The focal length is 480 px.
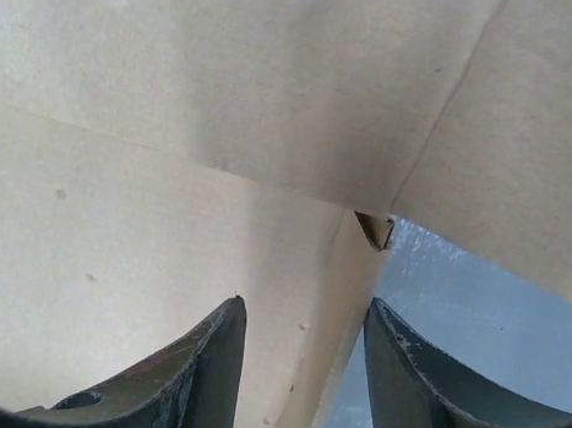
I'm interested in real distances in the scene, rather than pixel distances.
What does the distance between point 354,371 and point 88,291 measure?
11.6 cm

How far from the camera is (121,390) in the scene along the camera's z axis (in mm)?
79

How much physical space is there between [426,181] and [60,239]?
0.144m

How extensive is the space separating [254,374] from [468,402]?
145mm

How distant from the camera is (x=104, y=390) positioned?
0.080 m

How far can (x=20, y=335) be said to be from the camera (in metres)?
0.206

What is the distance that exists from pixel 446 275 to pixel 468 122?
9.2 centimetres

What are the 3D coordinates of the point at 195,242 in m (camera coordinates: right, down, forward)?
(-0.035, 0.011, 0.189)

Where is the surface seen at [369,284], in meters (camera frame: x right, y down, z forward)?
(0.024, 0.021, 0.138)

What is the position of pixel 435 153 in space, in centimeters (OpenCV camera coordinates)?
(3.8, -1.5, 12.0)

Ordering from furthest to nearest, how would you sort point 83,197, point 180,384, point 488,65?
point 83,197
point 488,65
point 180,384

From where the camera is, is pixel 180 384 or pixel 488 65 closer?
pixel 180 384

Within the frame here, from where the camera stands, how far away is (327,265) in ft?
0.608

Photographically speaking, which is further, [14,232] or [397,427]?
[14,232]

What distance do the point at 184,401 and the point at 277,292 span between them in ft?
0.376

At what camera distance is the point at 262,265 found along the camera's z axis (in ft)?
0.622

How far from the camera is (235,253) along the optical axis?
0.620 feet

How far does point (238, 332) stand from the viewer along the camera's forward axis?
13.4 centimetres

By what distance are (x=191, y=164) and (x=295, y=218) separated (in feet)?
0.142

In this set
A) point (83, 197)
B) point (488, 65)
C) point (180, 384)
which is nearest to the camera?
point (180, 384)

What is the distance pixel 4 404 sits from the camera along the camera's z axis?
21.7cm

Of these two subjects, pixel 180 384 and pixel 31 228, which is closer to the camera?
pixel 180 384

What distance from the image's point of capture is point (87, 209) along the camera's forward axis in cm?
18.9
